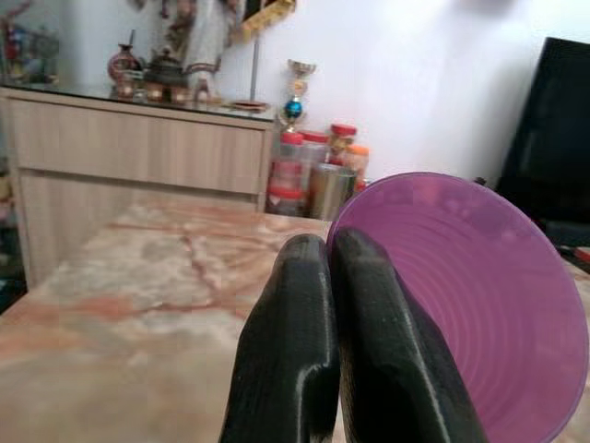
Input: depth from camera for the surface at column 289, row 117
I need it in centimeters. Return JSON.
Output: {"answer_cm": 136.5}
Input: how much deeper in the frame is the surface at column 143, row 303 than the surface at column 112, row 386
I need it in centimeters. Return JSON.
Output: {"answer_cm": 11.5}
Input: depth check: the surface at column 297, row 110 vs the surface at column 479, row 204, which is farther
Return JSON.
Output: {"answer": "surface at column 297, row 110"}
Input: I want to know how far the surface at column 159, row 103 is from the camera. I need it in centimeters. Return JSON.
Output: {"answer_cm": 84.3}
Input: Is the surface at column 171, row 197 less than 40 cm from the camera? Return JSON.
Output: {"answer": false}
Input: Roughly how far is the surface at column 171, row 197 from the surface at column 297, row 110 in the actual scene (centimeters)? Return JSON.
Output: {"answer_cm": 64.5}
